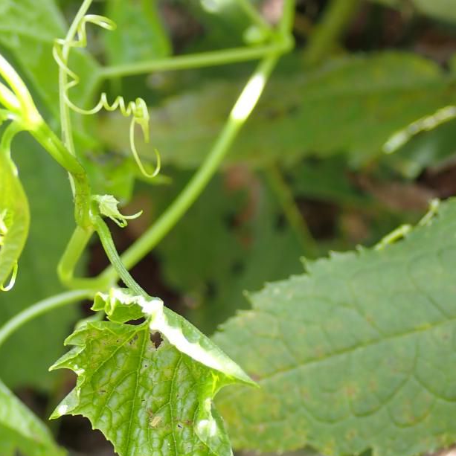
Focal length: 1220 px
Euclidean the curled young leaf @ (112, 210)–the curly tendril spiral @ (103, 100): 2.6cm.
